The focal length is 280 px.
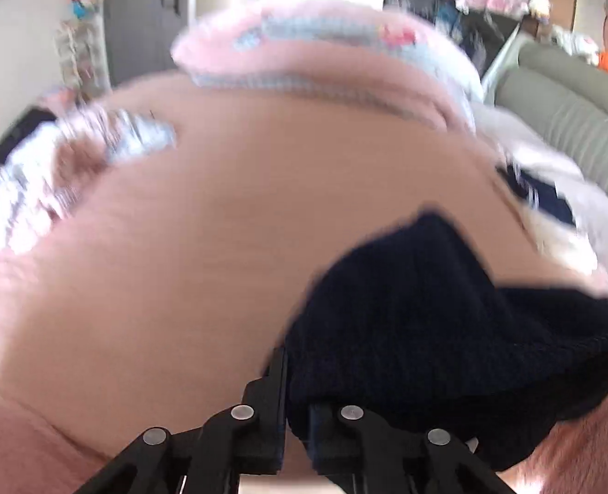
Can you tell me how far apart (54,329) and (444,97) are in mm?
963

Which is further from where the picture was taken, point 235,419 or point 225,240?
point 225,240

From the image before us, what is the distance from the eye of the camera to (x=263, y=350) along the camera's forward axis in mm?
207

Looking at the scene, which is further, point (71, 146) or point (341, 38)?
point (341, 38)

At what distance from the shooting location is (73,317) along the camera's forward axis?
204 mm

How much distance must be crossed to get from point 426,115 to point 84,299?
2.872ft

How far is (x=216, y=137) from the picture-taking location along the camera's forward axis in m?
0.499

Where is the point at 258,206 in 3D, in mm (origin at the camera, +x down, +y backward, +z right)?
(-49, -342, -55)

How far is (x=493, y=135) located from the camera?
0.784 metres

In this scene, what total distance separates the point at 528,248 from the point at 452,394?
385 millimetres

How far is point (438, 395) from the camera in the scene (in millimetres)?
112

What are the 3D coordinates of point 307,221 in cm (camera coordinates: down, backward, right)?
(-2.9, -32.9, 0.4)

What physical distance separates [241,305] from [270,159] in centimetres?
27.9

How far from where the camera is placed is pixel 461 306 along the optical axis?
149 millimetres

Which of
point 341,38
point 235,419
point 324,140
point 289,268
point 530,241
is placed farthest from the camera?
point 341,38

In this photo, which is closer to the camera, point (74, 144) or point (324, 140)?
point (74, 144)

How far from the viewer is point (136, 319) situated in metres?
0.213

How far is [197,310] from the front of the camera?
0.228 m

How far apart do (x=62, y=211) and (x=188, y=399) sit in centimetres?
35.2

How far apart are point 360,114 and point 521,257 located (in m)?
0.537

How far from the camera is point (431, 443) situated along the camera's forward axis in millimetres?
60

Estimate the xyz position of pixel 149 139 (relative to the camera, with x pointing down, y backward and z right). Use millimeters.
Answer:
(-206, -444, -279)

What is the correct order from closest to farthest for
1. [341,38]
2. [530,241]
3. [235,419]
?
[235,419] < [530,241] < [341,38]
